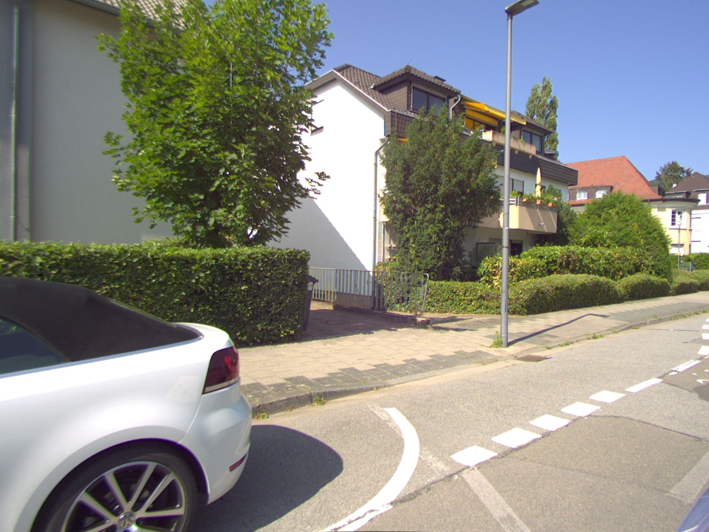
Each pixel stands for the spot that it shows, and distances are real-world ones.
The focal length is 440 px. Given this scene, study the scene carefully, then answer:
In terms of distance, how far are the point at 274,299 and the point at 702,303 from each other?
15.8 meters

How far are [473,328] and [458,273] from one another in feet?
15.9

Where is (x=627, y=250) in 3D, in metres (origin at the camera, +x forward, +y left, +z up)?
(17.54, -11.19, 0.62)

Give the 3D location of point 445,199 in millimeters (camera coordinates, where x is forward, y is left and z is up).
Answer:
(13243, -2764, 1946)

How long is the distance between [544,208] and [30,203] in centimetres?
1776

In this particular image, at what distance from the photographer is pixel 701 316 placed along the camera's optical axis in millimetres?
12259

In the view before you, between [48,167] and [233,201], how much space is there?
5.09 m

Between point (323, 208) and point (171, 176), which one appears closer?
point (171, 176)

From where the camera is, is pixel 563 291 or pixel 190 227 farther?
pixel 563 291

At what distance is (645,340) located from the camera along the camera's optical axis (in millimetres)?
8270

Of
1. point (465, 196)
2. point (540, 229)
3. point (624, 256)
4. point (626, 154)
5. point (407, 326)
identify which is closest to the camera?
point (407, 326)

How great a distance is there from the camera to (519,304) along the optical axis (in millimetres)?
11700

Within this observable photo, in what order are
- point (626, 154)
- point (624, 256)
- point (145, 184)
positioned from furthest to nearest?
1. point (626, 154)
2. point (624, 256)
3. point (145, 184)

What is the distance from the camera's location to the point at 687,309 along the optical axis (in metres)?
13.5

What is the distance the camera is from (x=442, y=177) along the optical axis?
13091 mm

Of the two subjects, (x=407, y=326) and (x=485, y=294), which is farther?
(x=485, y=294)

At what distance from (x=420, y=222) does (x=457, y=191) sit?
1500 millimetres

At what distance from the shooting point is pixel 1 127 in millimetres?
8942

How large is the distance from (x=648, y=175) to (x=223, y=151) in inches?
1995

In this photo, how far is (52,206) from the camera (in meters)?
9.68

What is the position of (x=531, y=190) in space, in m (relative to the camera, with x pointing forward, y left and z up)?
(21.38, -8.77, 3.58)

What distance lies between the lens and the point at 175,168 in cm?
711

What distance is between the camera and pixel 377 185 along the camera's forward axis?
16.1 metres
